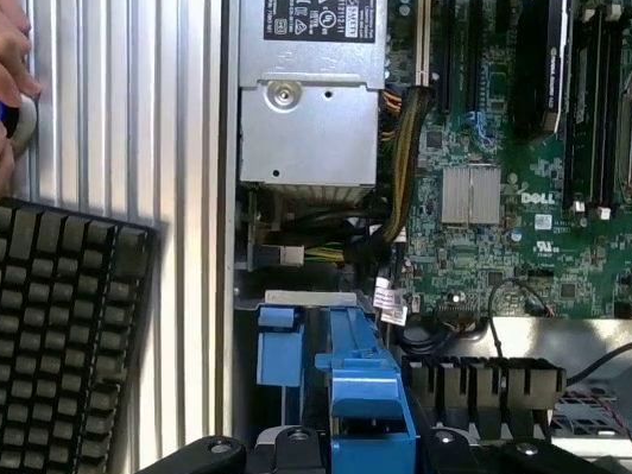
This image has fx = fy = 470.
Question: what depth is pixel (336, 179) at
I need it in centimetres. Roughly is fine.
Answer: about 22 cm

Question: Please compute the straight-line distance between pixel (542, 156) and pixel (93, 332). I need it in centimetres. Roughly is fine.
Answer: about 37 cm

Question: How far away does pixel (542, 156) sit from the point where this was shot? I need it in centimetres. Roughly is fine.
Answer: about 36 cm

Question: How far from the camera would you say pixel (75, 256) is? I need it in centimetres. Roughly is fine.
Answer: about 36 cm

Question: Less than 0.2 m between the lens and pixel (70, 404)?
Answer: no

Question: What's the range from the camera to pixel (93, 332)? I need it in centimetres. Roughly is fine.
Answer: about 36 cm

